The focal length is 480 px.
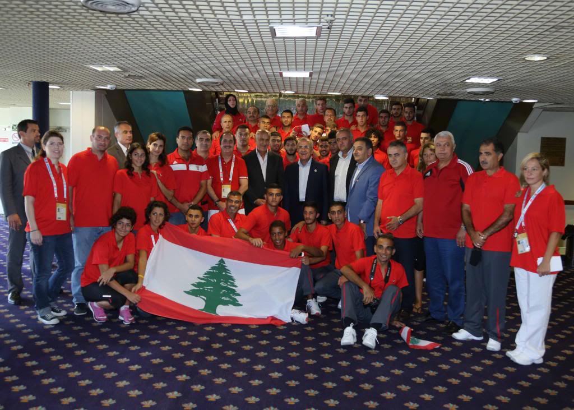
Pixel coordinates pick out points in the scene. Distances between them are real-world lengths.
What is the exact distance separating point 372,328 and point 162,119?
7.19m

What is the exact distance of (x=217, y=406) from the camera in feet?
10.2

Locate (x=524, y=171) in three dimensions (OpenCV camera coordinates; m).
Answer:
(2.01, -0.28, 4.02)

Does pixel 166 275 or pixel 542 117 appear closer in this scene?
pixel 166 275

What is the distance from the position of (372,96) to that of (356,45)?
3520mm

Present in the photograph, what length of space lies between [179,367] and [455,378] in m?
2.15

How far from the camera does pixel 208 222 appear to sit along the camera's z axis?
6184mm

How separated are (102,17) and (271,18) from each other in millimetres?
1357

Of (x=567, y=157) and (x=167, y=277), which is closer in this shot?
(x=167, y=277)

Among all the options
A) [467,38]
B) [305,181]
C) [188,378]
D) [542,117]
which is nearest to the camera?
[188,378]

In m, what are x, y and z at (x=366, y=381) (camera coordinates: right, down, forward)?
(0.60, 1.33, 3.59)

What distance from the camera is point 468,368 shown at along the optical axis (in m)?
3.91

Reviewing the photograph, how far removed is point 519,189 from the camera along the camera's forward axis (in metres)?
4.21

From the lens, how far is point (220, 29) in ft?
13.3

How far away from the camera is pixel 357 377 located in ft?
12.0

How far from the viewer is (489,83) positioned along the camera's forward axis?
639 cm

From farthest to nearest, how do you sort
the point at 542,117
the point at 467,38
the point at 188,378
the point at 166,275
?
the point at 542,117
the point at 166,275
the point at 467,38
the point at 188,378

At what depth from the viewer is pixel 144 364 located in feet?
12.3

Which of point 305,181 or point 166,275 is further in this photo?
point 305,181

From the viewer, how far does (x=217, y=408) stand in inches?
122

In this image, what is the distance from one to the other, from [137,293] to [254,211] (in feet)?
5.35

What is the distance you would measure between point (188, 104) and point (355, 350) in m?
6.91

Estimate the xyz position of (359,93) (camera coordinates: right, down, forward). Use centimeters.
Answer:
(117, -181, 775)
